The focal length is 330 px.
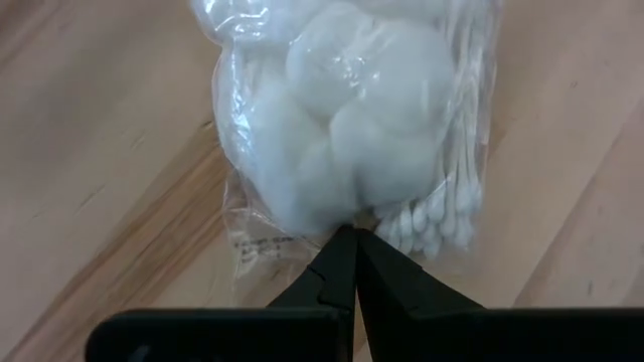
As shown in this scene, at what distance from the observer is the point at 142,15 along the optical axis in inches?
3.66

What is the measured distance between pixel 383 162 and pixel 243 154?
4.0 cm

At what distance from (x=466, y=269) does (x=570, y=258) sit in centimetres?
4.9

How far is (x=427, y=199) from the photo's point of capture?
0.101 meters

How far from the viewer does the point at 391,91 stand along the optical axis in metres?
0.087

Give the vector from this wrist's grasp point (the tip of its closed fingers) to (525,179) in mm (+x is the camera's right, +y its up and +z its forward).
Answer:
(68, 21, 16)

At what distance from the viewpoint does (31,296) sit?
0.089 metres

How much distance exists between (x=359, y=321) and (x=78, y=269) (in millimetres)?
87

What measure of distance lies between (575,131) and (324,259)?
119 millimetres

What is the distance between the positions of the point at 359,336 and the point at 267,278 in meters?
0.039

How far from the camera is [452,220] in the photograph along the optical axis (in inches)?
4.11

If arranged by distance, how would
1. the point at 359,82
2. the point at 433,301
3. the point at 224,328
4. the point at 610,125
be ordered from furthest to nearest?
the point at 610,125 → the point at 359,82 → the point at 433,301 → the point at 224,328

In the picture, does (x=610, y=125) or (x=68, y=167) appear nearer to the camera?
(x=68, y=167)

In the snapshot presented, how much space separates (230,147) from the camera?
95 millimetres

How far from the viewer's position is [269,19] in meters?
0.088

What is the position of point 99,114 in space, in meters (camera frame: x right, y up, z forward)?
(-0.064, 0.020, 0.091)

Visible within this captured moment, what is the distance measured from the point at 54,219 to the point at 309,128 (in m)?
0.075

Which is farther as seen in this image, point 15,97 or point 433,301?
point 15,97

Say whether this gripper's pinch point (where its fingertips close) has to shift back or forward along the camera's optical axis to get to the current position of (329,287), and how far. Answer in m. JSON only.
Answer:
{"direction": "back", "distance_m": 0.043}

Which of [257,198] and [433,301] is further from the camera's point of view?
[257,198]

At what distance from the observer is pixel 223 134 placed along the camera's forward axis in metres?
0.096

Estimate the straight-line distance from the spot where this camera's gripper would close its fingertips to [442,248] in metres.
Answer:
0.031

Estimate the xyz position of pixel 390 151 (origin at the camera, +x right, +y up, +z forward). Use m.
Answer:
(0.018, 0.009, 0.090)

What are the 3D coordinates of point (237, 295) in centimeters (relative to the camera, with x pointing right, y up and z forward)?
(-2.7, -3.5, 10.2)

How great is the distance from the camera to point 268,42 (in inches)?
3.50

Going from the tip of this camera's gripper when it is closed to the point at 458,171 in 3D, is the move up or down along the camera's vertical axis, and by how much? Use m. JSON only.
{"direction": "up", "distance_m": 0.023}

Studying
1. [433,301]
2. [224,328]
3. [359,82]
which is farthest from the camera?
[359,82]
